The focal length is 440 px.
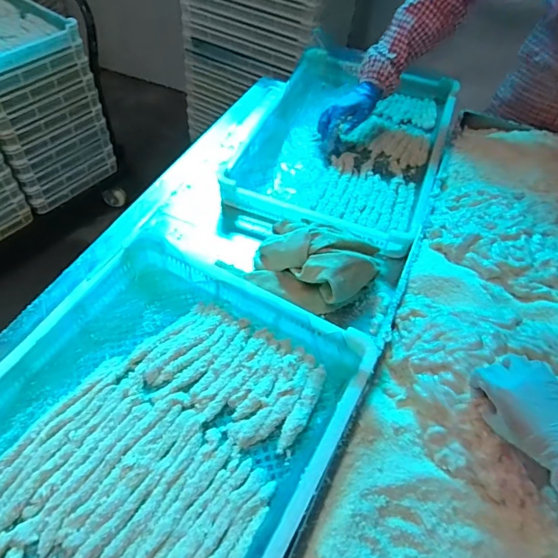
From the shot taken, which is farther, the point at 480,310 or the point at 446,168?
the point at 446,168

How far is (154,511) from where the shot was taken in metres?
0.46

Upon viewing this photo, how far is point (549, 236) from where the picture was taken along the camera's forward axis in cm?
72.1

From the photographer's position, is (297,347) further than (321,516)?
Yes

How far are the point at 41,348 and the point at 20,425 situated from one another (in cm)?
9.9

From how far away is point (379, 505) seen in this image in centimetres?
50.0

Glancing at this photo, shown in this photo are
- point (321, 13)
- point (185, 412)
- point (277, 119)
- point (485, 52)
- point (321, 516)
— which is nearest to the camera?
point (321, 516)

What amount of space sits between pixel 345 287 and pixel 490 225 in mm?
262

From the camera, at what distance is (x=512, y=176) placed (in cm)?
84.9

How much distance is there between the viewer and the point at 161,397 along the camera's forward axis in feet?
1.78

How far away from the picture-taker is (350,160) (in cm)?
96.6

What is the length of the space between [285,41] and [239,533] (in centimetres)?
167.2

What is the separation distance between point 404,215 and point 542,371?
44.2 centimetres

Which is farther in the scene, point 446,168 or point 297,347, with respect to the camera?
point 446,168

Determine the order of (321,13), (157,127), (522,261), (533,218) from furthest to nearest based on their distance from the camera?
(157,127) > (321,13) > (533,218) > (522,261)

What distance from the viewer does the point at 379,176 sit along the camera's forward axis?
3.080 feet

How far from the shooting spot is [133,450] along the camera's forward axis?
1.633ft

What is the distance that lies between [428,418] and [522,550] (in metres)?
0.16

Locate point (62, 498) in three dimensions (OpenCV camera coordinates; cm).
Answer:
(-23.3, 23.5, 46.4)

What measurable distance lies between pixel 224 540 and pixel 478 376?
327 millimetres

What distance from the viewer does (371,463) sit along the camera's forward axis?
523mm

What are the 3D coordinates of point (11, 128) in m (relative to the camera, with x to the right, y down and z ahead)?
(-0.908, -0.507, 1.454)

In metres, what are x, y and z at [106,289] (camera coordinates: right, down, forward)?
(-0.248, 0.015, 0.621)
